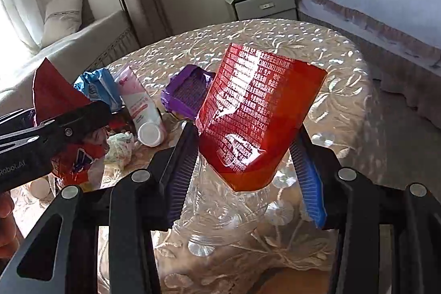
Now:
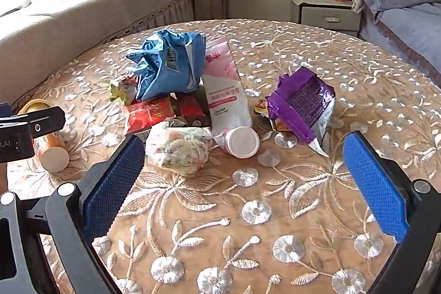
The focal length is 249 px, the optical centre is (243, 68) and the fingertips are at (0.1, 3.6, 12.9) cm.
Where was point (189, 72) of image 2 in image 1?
[109, 98]
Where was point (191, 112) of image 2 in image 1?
[118, 125]
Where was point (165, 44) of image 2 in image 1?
[85, 83]
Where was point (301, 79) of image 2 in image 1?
[184, 75]
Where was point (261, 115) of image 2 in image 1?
[164, 112]
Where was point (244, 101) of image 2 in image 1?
[152, 105]
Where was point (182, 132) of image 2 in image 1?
[111, 138]
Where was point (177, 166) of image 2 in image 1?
[110, 162]
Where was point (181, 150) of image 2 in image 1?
[110, 150]
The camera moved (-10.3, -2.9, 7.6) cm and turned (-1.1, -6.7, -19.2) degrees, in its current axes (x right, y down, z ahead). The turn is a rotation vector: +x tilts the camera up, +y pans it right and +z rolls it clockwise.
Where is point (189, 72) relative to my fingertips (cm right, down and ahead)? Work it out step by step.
Same point in image 1: (109, 98)
Lens distortion: too large to triangulate
Estimated depth ≈ 27.3 cm
Right of the camera = (x - centre x) * depth / focal length = (189 - 243) * 27.3 / 249 = -5.9 cm
Down from the camera = (y - centre y) * depth / focal length = (72 - 68) * 27.3 / 249 = 0.4 cm
From the fingertips = (right, down, depth) - fingertips = (-5.9, 0.4, 27.3) - (0.1, 3.6, 12.9) = (-6.0, -3.2, 14.4) cm
Between the fingers? no
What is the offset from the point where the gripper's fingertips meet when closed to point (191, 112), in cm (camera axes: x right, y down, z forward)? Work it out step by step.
Same point in image 1: (118, 125)
Lens distortion: too large to triangulate
Estimated depth ≈ 26.3 cm
Right of the camera = (x - centre x) * depth / focal length = (191 - 243) * 26.3 / 249 = -5.5 cm
Down from the camera = (y - centre y) * depth / focal length = (112 - 68) * 26.3 / 249 = 4.6 cm
From the fingertips = (right, down, depth) - fingertips = (-5.5, 4.6, 26.3) - (0.1, 3.6, 12.9) = (-5.6, 1.0, 13.4) cm
Between the fingers? no
